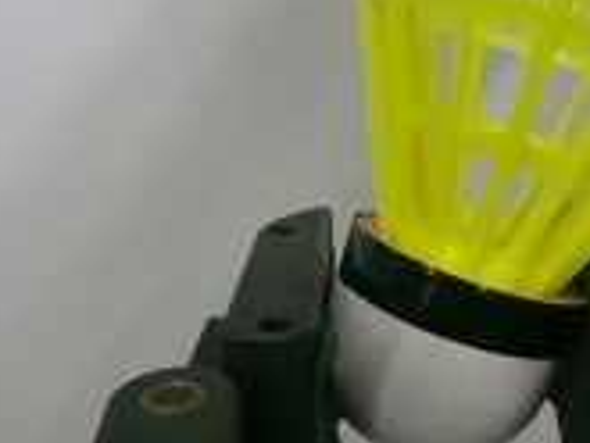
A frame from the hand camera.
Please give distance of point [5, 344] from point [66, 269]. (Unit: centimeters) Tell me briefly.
Around 2.0 centimetres, point to point.
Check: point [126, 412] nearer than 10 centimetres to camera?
Yes
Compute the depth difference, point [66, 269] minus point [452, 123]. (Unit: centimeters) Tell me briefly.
by 8.5 centimetres
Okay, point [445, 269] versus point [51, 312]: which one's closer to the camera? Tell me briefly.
point [445, 269]
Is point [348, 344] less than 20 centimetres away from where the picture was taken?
Yes
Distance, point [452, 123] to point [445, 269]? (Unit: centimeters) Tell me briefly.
About 1.7 centimetres, straight-line.
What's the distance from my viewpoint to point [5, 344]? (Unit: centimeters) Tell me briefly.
Looks like 16.6 centimetres.
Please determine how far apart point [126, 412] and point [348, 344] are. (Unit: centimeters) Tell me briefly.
Around 3.0 centimetres.
